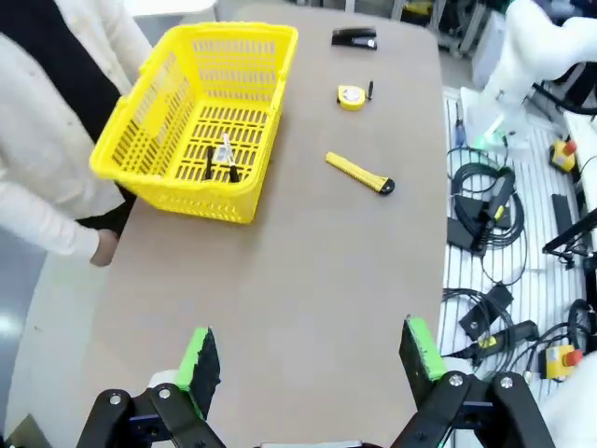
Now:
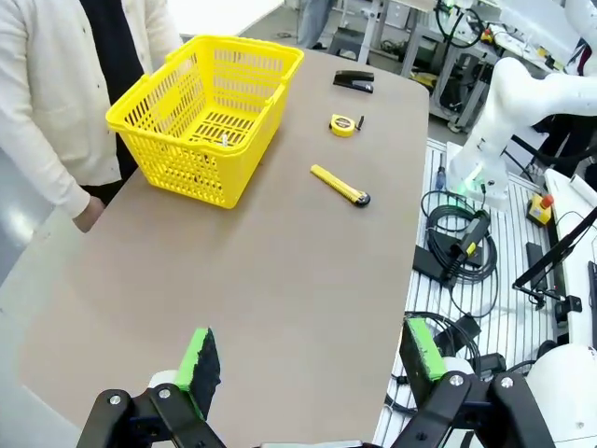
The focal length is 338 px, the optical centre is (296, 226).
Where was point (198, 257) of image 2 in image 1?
[225, 283]
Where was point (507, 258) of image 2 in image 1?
[534, 214]
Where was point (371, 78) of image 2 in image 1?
[373, 34]
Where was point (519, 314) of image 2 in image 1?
[549, 274]
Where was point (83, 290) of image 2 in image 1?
[118, 339]
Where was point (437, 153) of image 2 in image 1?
[452, 103]
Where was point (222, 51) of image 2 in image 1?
[203, 42]
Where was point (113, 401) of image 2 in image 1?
on the gripper
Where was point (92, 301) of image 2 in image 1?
[130, 349]
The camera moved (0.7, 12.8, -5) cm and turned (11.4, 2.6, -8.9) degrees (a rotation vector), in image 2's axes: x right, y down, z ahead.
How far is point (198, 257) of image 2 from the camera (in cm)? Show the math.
Match in image 1: (225, 283)
Lens distortion: small
With the camera's turn undone = (225, 283) rotated by (-11.4, -2.6, 8.9) degrees = (191, 342)
Shift in y = 342 - 257 = 85 px
Pixels from centre = 342 - 226 = 116 px
Depth = (focal length * move down - pixels from centre * move ahead) / shift = (338 * 12.8 - 116 * (-5)) / 85 = (4326.4 - (-580)) / 85 = 4906.4 / 85 = 57.7 cm
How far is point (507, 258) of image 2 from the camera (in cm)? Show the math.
Match in image 1: (534, 214)
Lens distortion: too large to triangulate
Estimated depth ~ 81.8 cm
